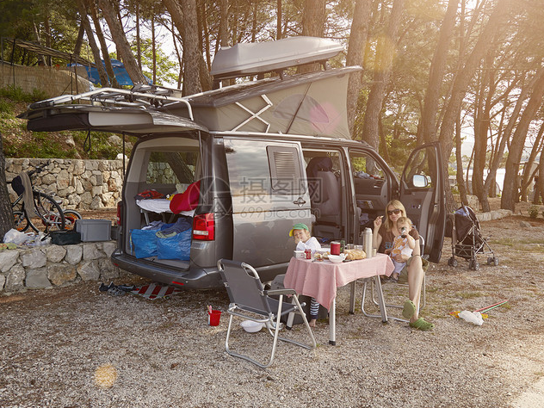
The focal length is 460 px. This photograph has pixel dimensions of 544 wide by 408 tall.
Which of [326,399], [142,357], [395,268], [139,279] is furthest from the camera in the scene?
[139,279]

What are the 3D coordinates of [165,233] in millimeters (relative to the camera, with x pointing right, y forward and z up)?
(-1233, 5334, -343)

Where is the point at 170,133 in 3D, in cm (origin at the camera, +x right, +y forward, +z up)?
(-114, 513, 78)

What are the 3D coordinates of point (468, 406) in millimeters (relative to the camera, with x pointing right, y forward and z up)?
(1333, 3219, -1376)

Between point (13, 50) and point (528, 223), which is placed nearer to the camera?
point (528, 223)

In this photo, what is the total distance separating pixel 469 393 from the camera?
3407 mm

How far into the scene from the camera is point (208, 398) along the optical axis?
3219mm

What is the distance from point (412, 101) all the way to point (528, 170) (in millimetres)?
7364

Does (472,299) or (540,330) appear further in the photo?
(472,299)

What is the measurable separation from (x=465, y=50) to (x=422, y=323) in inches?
609

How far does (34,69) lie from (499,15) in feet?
52.7

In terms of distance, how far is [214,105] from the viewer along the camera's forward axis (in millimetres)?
4718

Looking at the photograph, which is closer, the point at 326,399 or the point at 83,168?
the point at 326,399

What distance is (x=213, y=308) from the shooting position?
5.24 meters

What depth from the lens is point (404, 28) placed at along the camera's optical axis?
18.7 meters

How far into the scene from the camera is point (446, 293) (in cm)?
633

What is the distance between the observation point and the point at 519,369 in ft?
12.6

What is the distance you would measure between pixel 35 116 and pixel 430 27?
1873cm

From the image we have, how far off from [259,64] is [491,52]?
16024 mm

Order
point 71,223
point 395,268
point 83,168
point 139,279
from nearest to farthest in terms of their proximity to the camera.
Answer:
point 395,268, point 139,279, point 71,223, point 83,168

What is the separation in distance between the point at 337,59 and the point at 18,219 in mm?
15673

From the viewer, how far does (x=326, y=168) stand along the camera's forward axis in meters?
6.55

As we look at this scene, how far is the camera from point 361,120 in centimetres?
2816
